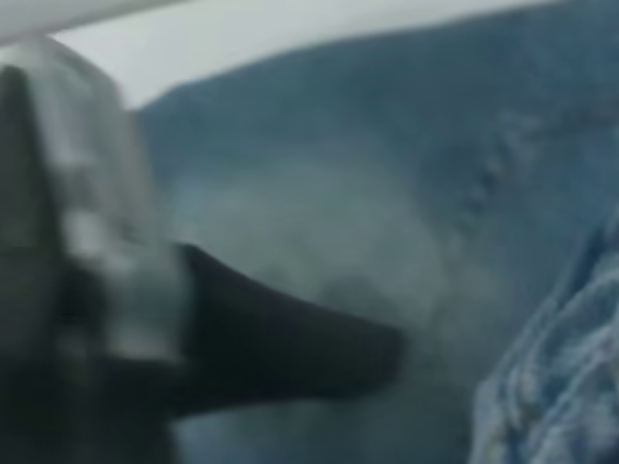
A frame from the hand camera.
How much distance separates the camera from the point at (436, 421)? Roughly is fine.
38 cm
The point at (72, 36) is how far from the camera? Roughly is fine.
66 cm
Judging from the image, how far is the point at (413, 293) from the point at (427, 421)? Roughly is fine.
4 cm
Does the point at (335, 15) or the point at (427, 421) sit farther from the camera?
The point at (335, 15)
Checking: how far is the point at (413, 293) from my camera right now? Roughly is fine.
40 cm
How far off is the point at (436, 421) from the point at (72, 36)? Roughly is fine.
36 cm
